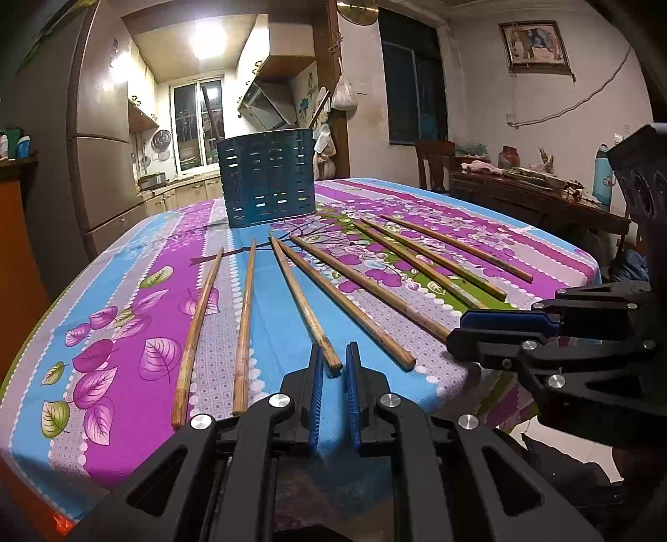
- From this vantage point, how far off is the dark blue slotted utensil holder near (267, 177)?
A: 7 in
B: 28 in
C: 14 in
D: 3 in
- C
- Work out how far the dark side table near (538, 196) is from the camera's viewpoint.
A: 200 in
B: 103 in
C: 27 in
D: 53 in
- C
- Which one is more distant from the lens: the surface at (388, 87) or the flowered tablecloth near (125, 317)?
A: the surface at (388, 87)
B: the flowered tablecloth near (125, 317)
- A
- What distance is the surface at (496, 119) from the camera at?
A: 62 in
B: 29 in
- A
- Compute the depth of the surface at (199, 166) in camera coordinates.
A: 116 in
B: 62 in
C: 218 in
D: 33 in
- A
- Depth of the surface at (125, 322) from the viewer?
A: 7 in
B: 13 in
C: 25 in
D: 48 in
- A
